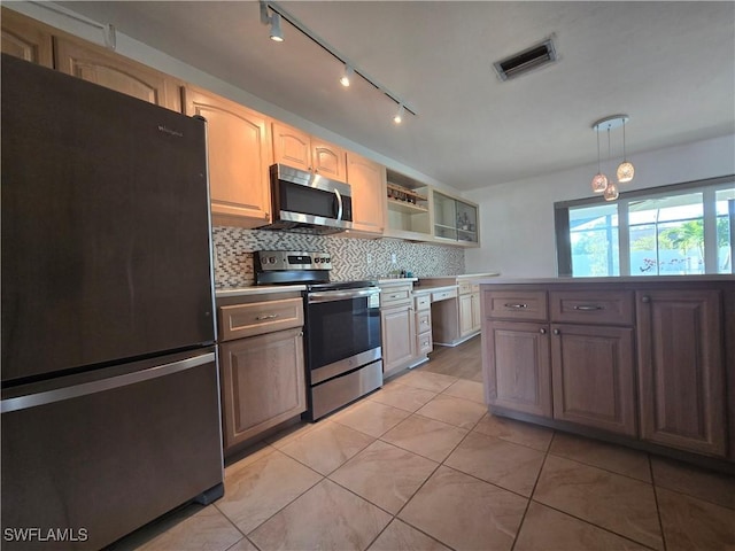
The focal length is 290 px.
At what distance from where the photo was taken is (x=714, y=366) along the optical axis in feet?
4.23

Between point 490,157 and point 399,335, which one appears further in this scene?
point 490,157

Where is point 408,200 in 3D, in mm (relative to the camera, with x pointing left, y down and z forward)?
(-516, -953, 3645)

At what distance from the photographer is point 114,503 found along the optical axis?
102 cm

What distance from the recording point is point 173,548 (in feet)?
3.50

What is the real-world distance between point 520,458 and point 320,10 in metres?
2.57

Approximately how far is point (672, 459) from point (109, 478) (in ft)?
8.11

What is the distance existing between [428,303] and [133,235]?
105 inches

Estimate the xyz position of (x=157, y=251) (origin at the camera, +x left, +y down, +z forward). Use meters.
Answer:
(0.83, -0.09, 1.14)

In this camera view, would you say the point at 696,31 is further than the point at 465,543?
Yes

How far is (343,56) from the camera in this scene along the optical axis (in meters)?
1.82

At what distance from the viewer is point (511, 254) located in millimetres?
4816

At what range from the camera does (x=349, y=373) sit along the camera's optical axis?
7.26 ft

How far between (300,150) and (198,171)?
110cm

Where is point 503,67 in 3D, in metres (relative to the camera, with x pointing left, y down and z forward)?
(-0.95, -1.45, 2.01)

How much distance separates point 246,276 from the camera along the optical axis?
2.18 m

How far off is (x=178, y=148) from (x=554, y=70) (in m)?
2.48

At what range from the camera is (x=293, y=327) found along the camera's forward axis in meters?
1.88

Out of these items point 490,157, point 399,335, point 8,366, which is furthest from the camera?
point 490,157

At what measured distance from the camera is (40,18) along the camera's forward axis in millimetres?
1421

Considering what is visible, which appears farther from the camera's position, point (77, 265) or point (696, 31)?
point (696, 31)

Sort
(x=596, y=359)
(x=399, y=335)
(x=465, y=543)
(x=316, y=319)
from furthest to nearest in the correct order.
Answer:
1. (x=399, y=335)
2. (x=316, y=319)
3. (x=596, y=359)
4. (x=465, y=543)

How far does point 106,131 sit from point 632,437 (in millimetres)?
2728
